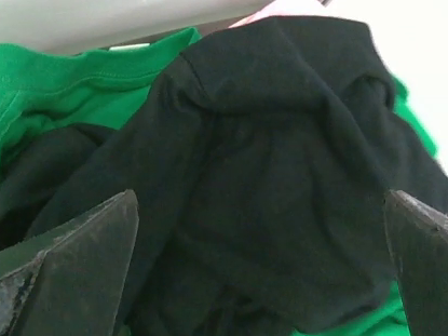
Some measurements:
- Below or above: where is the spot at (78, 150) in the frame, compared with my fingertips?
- The spot at (78, 150) appears above the fingertips in the frame.
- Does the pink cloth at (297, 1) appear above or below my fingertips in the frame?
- The pink cloth at (297, 1) appears above the fingertips in the frame.
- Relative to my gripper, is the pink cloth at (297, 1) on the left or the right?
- It's right for the pink cloth at (297, 1).
